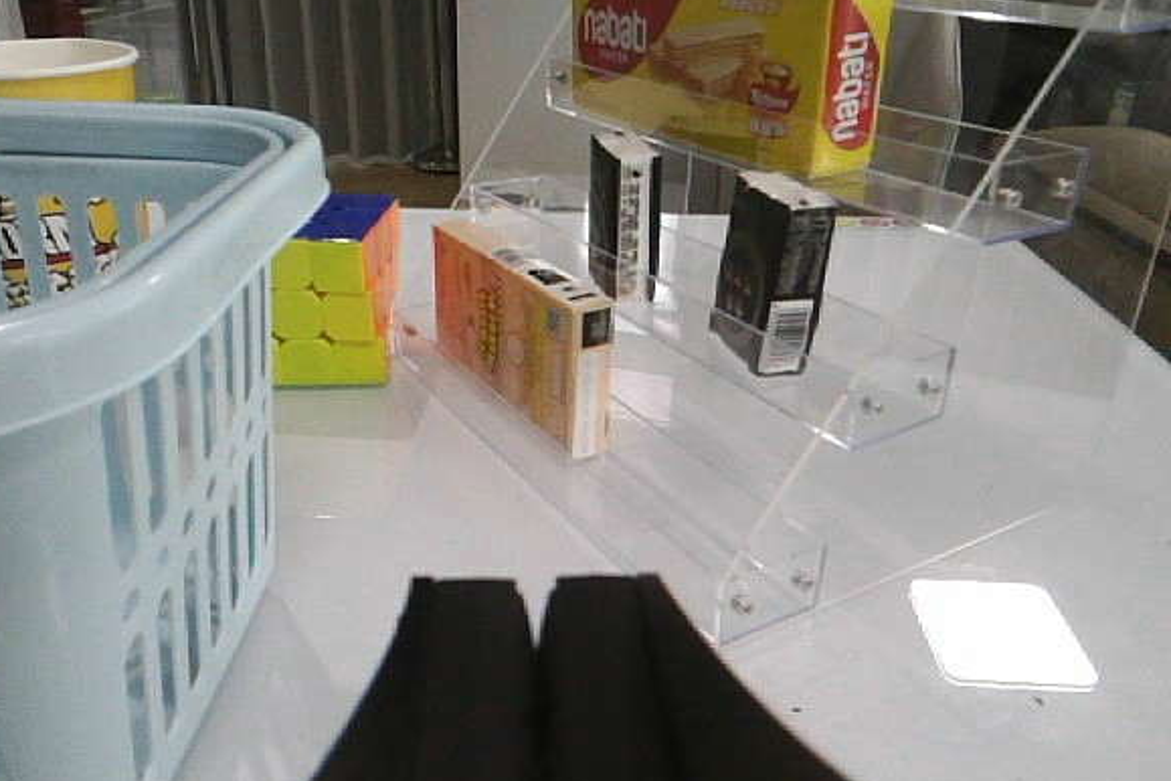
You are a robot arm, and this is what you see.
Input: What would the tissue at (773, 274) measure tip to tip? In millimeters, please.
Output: 81 mm.
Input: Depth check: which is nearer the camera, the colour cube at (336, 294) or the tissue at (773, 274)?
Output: The tissue.
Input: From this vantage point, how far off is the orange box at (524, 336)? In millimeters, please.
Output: 511 mm.
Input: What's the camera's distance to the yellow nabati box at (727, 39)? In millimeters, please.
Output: 463 mm.
